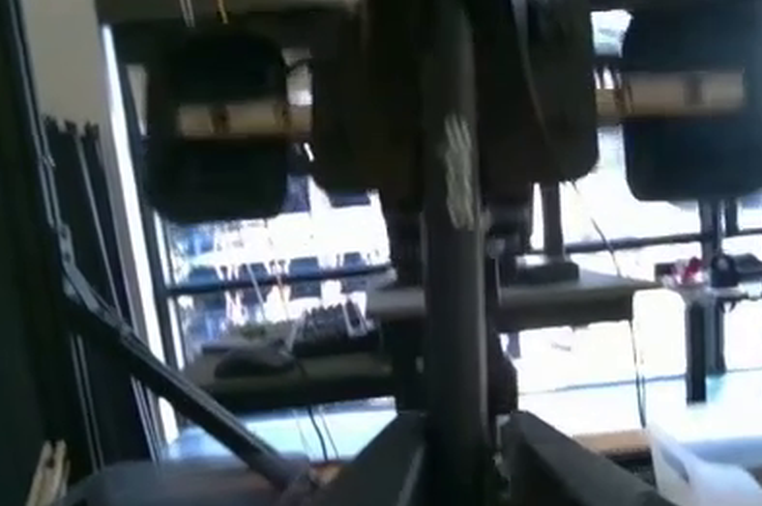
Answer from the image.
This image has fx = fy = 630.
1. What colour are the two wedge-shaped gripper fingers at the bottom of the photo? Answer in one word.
Black
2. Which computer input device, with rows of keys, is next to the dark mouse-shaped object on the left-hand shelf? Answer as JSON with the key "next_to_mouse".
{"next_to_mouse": "keyboard"}
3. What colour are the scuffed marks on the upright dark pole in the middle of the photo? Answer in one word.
White
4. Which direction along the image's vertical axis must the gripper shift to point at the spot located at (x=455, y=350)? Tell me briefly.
Up, in the camera frame.
